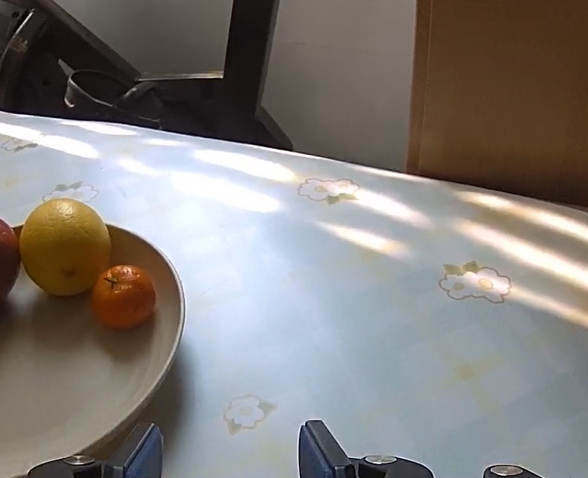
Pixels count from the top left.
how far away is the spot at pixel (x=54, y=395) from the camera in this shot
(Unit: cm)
Roughly 27.2 cm.

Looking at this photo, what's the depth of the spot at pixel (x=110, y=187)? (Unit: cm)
Roughly 44.1 cm.

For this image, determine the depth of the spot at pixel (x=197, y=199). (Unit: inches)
Roughly 16.7 in.

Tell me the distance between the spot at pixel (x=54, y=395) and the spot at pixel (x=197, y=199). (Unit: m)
Roughly 0.195 m.

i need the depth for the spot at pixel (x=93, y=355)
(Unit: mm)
Roughly 294 mm.

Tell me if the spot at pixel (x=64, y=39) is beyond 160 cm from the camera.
No.

